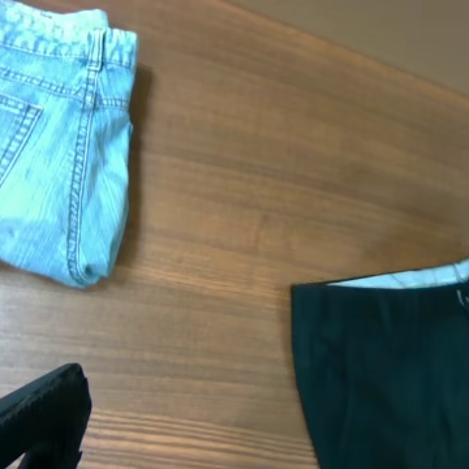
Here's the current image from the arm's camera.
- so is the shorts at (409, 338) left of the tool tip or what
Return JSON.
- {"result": false}
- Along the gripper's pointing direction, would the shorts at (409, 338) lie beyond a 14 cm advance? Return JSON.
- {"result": true}
